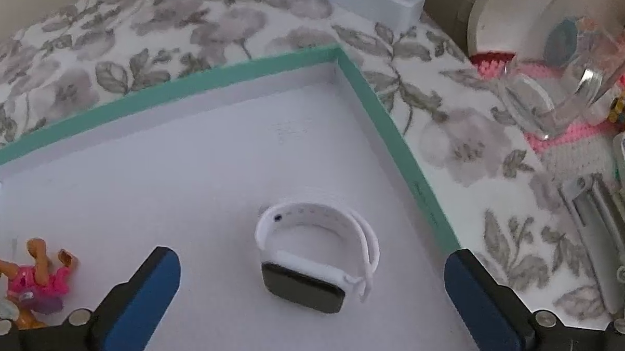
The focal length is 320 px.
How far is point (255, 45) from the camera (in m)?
0.244
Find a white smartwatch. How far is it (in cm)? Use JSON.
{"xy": [302, 281], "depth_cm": 12.0}
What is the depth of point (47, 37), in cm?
26.7
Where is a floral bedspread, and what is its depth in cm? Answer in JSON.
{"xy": [167, 25], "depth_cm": 26.2}
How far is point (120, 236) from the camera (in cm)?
15.6
